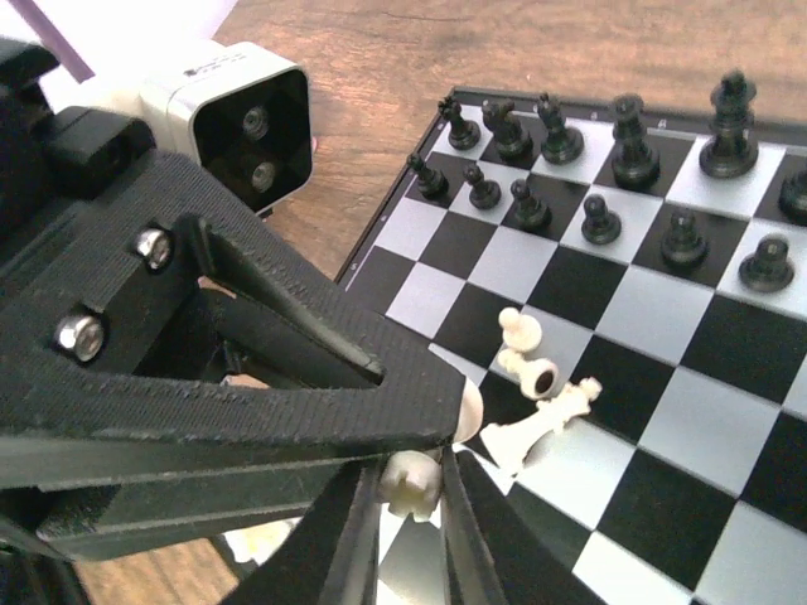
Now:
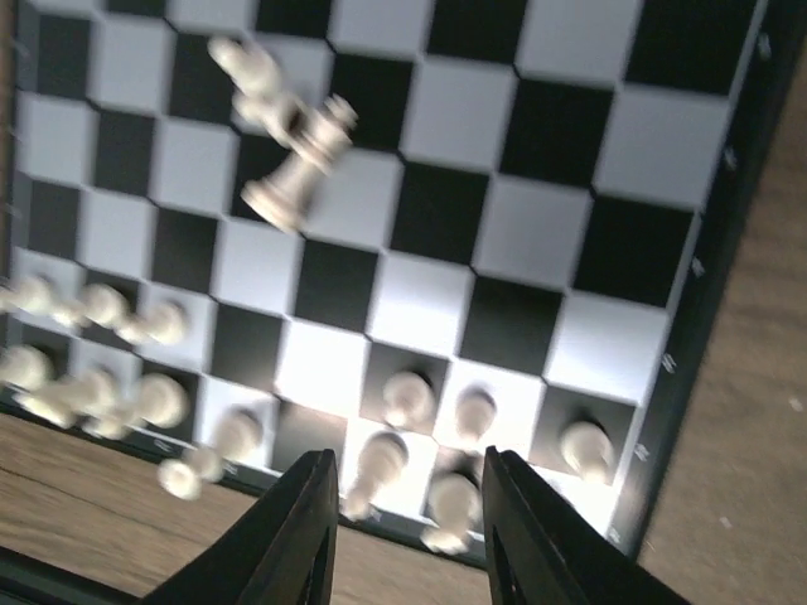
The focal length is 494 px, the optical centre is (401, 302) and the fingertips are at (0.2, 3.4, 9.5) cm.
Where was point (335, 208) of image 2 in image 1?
[552, 461]
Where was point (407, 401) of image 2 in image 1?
out of view
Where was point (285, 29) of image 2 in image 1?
[562, 314]
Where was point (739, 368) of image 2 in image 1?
out of view
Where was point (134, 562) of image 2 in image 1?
out of view
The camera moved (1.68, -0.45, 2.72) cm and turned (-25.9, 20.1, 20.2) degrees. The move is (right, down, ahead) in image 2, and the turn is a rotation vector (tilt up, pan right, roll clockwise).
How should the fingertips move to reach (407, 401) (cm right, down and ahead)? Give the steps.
In image 1: out of view, so can't triangulate
Depth by eye ≈ 16.9 cm
Right of the camera = (x − centre x) × depth ÷ focal length = (407 − 401) × 16.9 ÷ 494 = 0.2 cm
Down from the camera = (y − centre y) × depth ÷ focal length = (401 − 302) × 16.9 ÷ 494 = 3.4 cm
From the fingertips = (right, down, depth) − fingertips = (0.2, 3.4, 16.9) − (0.2, 3.4, 9.5) = (0.0, 0.0, 7.4) cm
Would the fingertips close on that exact spot? no
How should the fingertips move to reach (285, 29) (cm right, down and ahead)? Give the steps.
In image 1: (562, 314)
Lens distortion: small
With the camera's turn undone = (562, 314) rotated by (25.9, -20.1, -20.2) degrees = (344, 54)
Disparity in x = 344 − 285 = 59 px
Pixels from centre = 344 − 401 = -57 px
Depth = (focal length × move right − pixels from centre × move ahead) ÷ disparity = (494 × 1.68 − (-57) × 2.72) ÷ 59 = (829.92 − (-155.04)) ÷ 59 = 984.96 ÷ 59 = 16.7 cm
Right of the camera = (x − centre x) × depth ÷ focal length = (285 − 401) × 16.7 ÷ 494 = -3.9 cm
Down from the camera = (y − centre y) × depth ÷ focal length = (29 − 302) × 16.7 ÷ 494 = -9.2 cm
From the fingertips = (right, down, depth) − fingertips = (-3.9, -9.2, 16.7) − (0.2, 3.4, 9.5) = (-4.1, -12.6, 7.2) cm
Would the fingertips close on that exact spot? no
